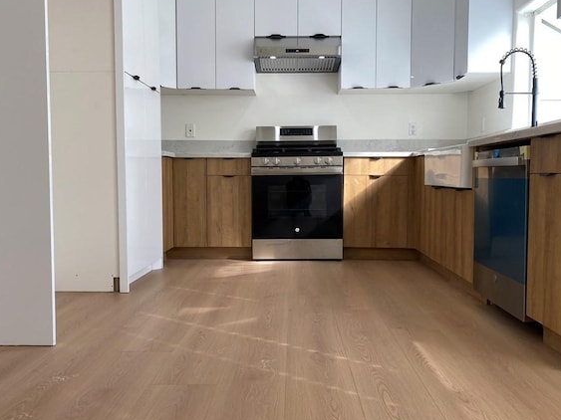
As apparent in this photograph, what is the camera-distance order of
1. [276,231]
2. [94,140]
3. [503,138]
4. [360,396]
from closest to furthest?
[360,396], [503,138], [94,140], [276,231]

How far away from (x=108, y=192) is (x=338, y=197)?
6.35 feet

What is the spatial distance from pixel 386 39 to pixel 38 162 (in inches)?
123

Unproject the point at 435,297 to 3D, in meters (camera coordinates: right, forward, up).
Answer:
(0.89, 2.83, -0.50)

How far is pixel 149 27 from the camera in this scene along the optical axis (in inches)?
137

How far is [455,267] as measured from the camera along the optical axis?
3000 mm

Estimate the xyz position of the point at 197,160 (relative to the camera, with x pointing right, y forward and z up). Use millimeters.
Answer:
(-696, 4151, 415)

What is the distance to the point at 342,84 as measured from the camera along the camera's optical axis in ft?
13.7

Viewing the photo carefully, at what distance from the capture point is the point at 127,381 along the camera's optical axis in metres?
1.61

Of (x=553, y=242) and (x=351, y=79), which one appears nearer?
(x=553, y=242)

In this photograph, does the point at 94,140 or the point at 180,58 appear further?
the point at 180,58

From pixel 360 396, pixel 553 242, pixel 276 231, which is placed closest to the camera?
pixel 360 396

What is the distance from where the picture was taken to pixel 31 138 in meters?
1.90

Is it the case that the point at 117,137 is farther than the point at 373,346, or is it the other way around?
the point at 117,137

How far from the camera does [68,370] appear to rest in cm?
171

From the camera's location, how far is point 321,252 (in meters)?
4.12

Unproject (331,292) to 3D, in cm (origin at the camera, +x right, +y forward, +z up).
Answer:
(30, 294, -49)

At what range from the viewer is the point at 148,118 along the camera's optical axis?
342cm

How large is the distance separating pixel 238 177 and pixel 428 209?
1.57 meters

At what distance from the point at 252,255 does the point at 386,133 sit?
165 cm

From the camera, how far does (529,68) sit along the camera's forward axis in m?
3.42

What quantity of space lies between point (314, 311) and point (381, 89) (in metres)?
2.41

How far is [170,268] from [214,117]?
1.51m
